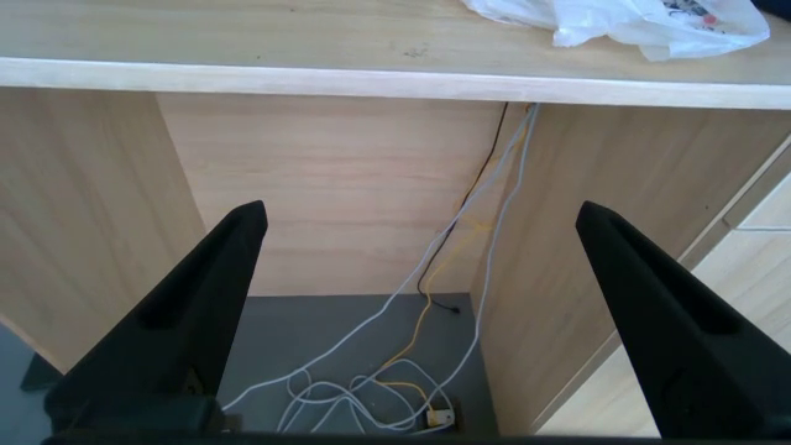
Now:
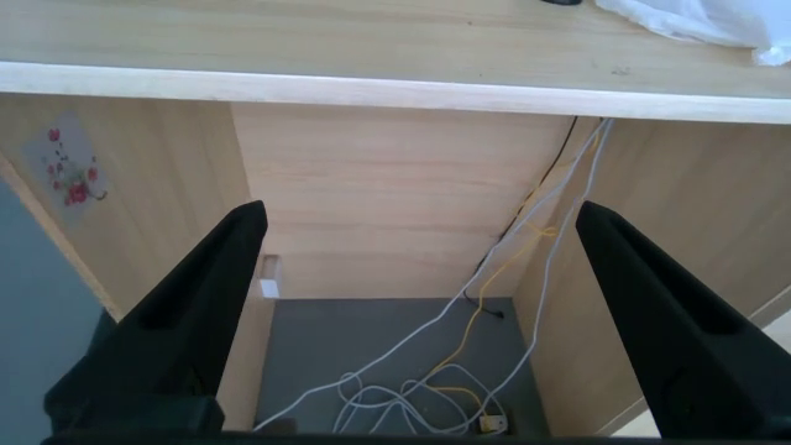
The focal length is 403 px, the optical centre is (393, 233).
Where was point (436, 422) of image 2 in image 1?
[383, 417]
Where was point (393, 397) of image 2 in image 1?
[341, 392]
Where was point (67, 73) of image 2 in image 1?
out of view
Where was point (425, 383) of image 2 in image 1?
[375, 379]
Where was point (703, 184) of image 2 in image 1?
[606, 172]
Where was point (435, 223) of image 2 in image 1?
[379, 218]
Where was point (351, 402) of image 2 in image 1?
[299, 398]
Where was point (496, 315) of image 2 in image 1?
[452, 311]
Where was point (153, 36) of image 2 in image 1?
out of view
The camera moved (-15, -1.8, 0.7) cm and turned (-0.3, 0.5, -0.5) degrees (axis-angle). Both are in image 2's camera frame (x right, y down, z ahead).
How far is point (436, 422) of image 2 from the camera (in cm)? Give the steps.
In image 1: (383, 417)
Lens distortion: small
Corrected for the turn = (383, 417) rotated by (0.3, -0.5, 0.5) degrees = (378, 414)
Shift in x = 378 - 436 = -58 px
Pixels from centre = 378 - 393 = -15 px
Depth = (focal length * move right - pixels from centre * move ahead) / shift = (403 * (-15) - (-15) * 0.7) / (-58) = (-6045 - (-10.5)) / (-58) = -6034.5 / (-58) = 104.0 cm
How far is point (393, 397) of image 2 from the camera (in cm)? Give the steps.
In image 1: (341, 392)
Lens distortion: small
Corrected for the turn = (341, 392) rotated by (0.3, -0.5, 0.5) degrees = (336, 389)
Shift in x = 336 - 393 = -57 px
Pixels from centre = 336 - 393 = -57 px
Depth = (focal length * move right - pixels from centre * move ahead) / shift = (403 * (-15) - (-57) * 0.7) / (-57) = (-6045 - (-39.9)) / (-57) = -6005.1 / (-57) = 105.4 cm
